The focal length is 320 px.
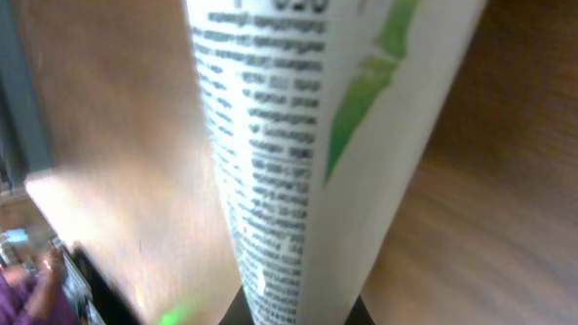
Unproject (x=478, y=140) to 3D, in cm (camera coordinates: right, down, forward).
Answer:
(5.4, -0.6, 8.9)

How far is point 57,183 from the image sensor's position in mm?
446

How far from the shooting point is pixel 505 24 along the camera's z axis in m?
0.08

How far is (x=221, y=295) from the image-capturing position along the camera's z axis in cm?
21.7

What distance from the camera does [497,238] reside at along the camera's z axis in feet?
0.30

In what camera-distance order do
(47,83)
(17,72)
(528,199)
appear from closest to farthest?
(528,199)
(47,83)
(17,72)

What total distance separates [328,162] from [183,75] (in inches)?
5.83

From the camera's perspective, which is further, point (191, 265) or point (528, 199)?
point (191, 265)

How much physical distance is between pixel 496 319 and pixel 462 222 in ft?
0.11

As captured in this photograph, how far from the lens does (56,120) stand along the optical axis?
359 mm

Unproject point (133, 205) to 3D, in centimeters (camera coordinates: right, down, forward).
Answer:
(-13.7, 3.8, 27.8)

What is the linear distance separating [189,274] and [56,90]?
0.806 ft

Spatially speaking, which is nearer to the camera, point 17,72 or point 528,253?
point 528,253

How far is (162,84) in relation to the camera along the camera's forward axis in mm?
191

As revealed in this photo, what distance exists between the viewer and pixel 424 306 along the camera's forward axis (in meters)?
0.12

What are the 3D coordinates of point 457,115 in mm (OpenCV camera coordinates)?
(49, -14, 91)

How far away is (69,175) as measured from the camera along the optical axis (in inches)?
15.38

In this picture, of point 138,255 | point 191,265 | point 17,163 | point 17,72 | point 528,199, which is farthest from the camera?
point 17,163

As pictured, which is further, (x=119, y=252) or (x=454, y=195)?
(x=119, y=252)

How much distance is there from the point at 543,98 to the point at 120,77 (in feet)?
0.79

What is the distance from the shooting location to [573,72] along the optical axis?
72mm

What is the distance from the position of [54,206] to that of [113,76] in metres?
0.39
